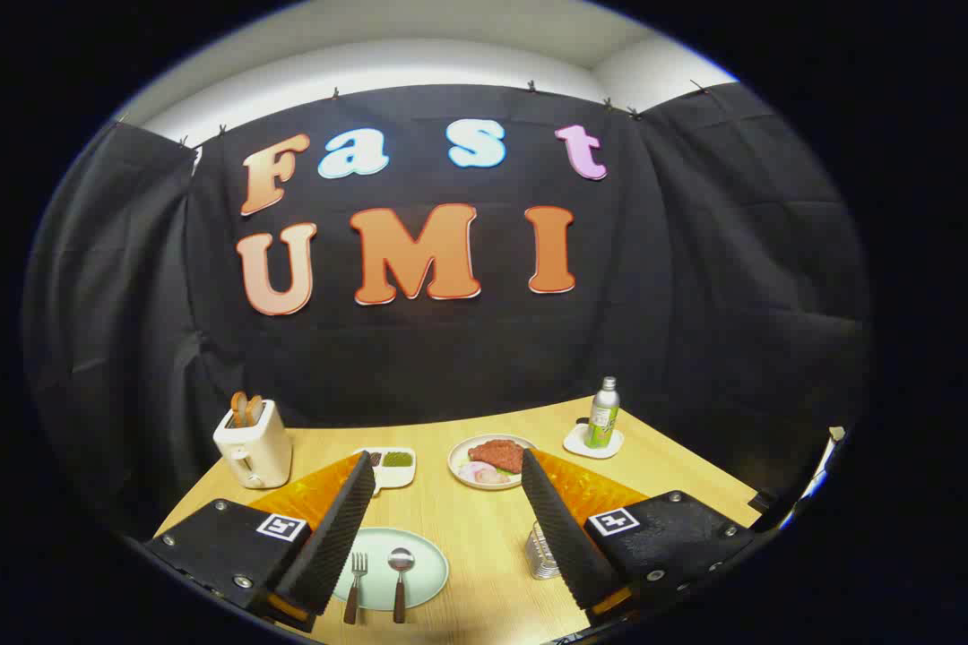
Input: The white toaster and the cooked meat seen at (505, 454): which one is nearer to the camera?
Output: white toaster
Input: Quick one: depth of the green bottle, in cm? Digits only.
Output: 53.1
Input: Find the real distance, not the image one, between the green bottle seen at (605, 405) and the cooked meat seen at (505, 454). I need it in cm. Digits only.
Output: 24.4
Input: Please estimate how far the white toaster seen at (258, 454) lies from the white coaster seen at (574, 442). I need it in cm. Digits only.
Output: 69.2
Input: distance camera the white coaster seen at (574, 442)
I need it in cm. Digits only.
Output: 60.7
